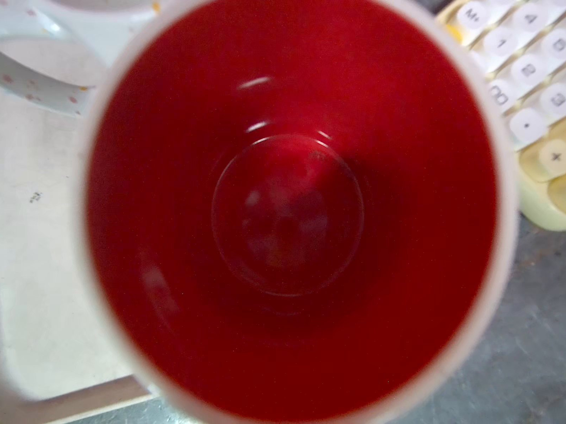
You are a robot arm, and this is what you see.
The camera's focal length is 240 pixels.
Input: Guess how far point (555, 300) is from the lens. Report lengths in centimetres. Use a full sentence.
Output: From the viewpoint of this photo, point (555, 300) is 12.8 centimetres away.
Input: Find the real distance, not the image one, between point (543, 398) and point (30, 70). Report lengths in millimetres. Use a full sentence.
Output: Between point (543, 398) and point (30, 70), the distance is 274 millimetres.
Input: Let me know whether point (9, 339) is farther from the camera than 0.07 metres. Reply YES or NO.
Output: YES
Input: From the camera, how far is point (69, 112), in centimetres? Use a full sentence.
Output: Looking through the camera, point (69, 112) is about 10.8 centimetres away.
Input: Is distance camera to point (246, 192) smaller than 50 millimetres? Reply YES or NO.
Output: NO
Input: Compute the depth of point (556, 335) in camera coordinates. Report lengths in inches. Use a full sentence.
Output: Measured from the camera, point (556, 335) is 5.0 inches away.
